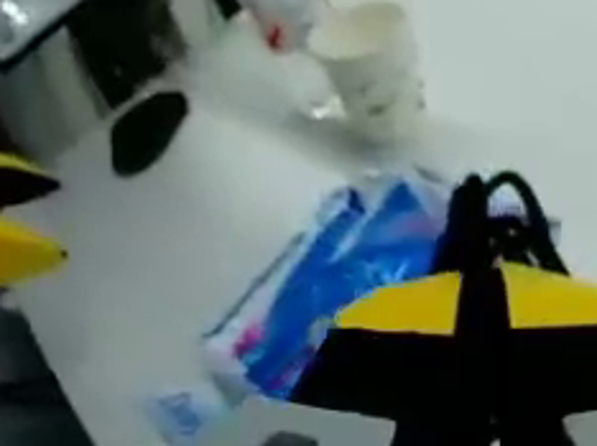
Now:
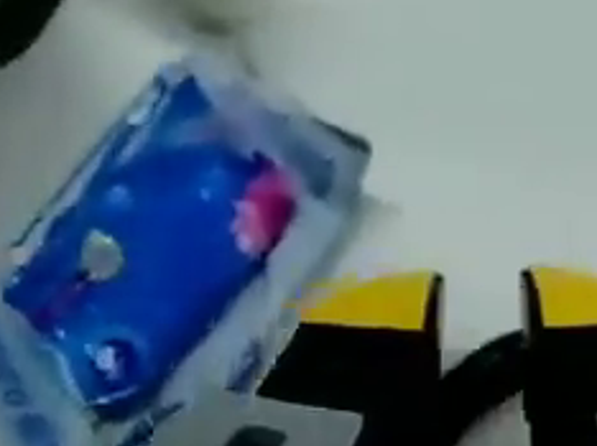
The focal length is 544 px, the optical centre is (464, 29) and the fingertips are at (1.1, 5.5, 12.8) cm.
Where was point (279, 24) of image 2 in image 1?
[428, 145]
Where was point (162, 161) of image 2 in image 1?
[376, 256]
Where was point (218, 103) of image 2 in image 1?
[427, 208]
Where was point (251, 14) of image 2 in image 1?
[404, 135]
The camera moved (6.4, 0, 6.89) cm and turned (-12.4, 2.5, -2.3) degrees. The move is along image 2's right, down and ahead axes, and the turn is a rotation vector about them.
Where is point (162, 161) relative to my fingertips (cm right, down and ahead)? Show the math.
In image 1: (376, 256)
Lens distortion: too large to triangulate
Estimated depth ≈ 18.7 cm
Right of the camera ≈ -12.0 cm
Down from the camera ≈ 5.3 cm
Offset = (right, down, depth) - fingertips = (-12.0, 5.3, 18.7) - (1.1, 5.5, 12.8) = (-13.1, -0.2, 5.9) cm
Between the fingers? no
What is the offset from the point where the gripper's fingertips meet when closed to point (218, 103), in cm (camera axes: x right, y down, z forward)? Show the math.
In image 1: (427, 208)
Lens distortion: too large to triangulate
Estimated depth ≈ 19.6 cm
Right of the camera ≈ -9.7 cm
Down from the camera ≈ 2.9 cm
Offset = (right, down, depth) - fingertips = (-9.7, 2.9, 19.6) - (1.1, 5.5, 12.8) = (-10.8, -2.6, 6.8) cm
Between the fingers? no
